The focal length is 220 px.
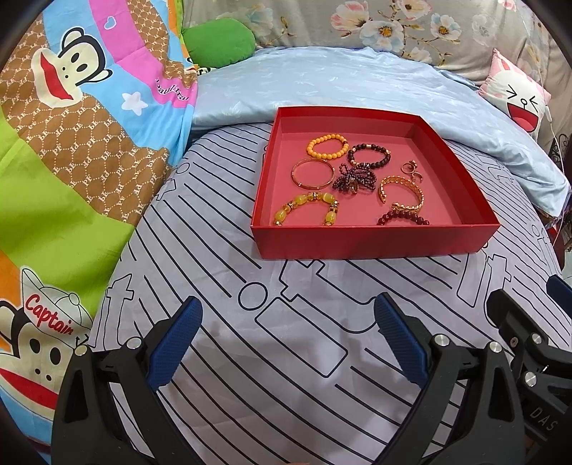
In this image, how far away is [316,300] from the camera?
0.174 meters

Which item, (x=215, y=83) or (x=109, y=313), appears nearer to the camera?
(x=109, y=313)

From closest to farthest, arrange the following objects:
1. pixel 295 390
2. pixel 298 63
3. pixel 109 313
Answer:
1. pixel 295 390
2. pixel 109 313
3. pixel 298 63

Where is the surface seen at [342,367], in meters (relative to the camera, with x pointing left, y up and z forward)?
(-0.043, -0.102, 0.140)

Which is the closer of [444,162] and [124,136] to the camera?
[444,162]

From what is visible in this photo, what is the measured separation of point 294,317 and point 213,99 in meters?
0.441

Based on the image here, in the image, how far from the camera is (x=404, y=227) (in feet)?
0.488

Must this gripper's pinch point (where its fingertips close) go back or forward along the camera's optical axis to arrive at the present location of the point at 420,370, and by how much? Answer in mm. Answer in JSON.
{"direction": "back", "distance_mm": 76}

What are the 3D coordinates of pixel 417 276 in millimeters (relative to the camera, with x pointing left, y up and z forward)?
(-122, -41, 175)

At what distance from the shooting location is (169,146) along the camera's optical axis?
32.4 cm

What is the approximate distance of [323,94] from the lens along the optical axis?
365 millimetres

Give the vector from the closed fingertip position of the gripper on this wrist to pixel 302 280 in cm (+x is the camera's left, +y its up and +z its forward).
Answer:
(-1.5, -0.7, 5.6)

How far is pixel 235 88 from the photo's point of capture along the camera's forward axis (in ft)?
1.380

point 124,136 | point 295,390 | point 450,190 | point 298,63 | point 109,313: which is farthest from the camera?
point 298,63

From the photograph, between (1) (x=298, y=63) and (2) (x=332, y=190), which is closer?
(2) (x=332, y=190)

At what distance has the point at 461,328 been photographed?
5.42 inches

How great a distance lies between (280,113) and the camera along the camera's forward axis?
0.309 meters

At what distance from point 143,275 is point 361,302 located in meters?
0.218

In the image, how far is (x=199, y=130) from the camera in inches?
14.64

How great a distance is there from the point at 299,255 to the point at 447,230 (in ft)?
0.434

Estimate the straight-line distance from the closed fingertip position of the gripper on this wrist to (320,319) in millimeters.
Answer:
56

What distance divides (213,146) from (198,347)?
304mm

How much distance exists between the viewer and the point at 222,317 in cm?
17.0

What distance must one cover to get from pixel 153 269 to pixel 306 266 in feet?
0.522

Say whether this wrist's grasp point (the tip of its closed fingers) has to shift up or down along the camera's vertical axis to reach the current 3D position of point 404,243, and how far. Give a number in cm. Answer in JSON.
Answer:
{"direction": "up", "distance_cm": 2.6}

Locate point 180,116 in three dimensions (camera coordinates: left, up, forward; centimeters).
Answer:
(21.0, 23.0, 35.4)

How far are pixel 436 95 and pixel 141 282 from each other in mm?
762
